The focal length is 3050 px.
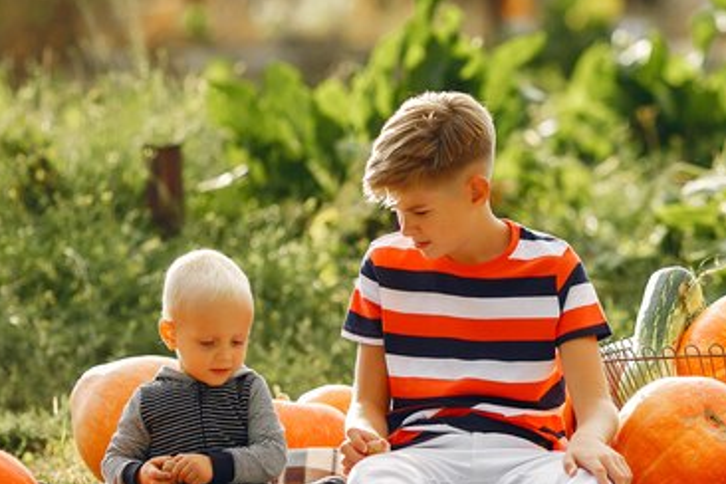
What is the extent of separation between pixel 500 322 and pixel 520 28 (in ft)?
95.2

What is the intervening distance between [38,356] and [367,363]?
3.88 metres

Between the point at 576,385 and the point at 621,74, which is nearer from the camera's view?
the point at 576,385

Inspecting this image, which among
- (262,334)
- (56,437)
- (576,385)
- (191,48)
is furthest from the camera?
(191,48)

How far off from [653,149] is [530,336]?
9.01 metres

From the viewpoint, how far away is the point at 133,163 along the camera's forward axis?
13.5m

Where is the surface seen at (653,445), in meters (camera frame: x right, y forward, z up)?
(0.70, 7.34, -0.49)

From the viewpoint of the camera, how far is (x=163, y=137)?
13838mm

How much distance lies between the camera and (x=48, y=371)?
1128 centimetres

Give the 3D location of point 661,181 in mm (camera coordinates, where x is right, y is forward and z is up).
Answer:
(1440, 14682, 292)

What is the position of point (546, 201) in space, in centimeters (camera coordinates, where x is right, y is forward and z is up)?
(86, 1429, 19)

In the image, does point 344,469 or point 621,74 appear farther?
point 621,74

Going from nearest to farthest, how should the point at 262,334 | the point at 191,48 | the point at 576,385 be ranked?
1. the point at 576,385
2. the point at 262,334
3. the point at 191,48

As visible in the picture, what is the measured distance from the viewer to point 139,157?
13525 millimetres

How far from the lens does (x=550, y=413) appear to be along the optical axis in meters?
7.46

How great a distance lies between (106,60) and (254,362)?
12.7ft

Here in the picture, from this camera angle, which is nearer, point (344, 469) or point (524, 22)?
point (344, 469)

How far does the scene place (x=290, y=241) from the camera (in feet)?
43.7

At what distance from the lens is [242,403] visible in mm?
7413

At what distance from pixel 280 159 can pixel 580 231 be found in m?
1.38

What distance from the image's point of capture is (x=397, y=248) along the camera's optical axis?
7.56 meters

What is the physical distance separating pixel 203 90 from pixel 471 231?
24.8 feet

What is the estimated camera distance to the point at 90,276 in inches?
477
